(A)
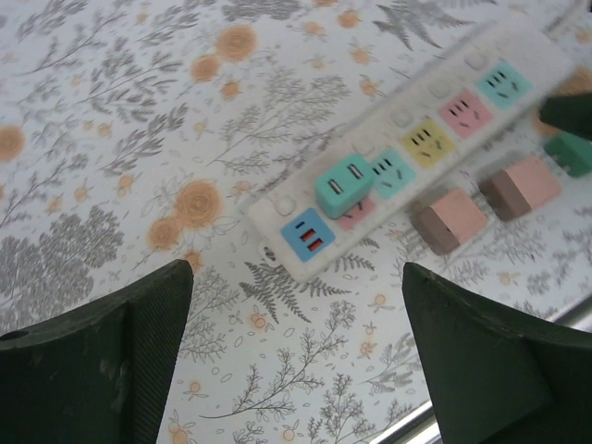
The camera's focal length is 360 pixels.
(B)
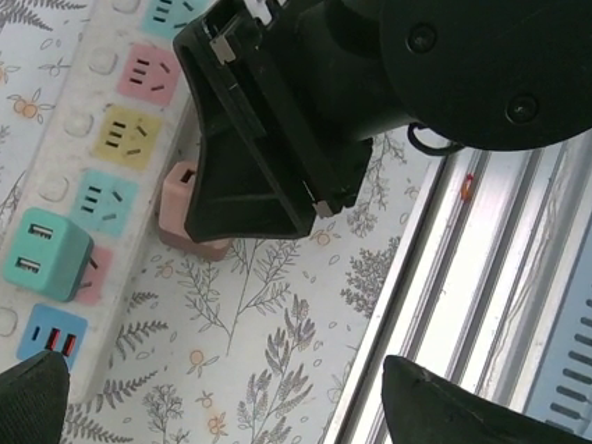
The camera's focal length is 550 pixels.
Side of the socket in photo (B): left.
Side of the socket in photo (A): right.
